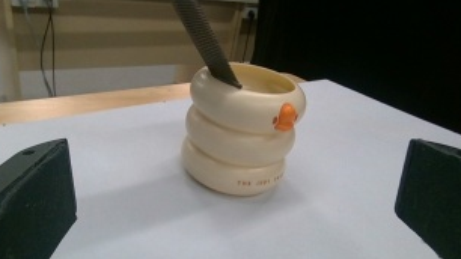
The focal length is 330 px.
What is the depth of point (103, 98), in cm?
49.2
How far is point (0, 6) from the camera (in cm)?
137.9
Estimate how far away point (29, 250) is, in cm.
7.0
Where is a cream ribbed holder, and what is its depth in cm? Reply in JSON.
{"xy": [241, 119], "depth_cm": 25.8}
